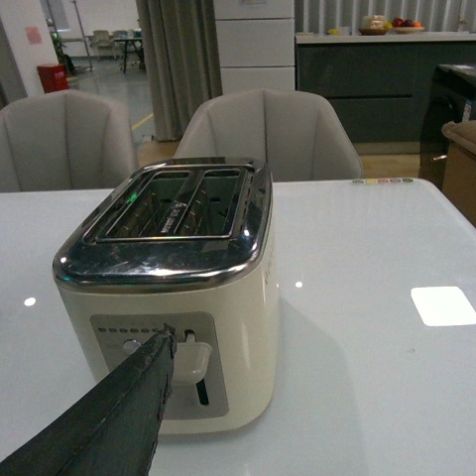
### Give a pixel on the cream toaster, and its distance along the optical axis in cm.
169,297, 25.3 cm

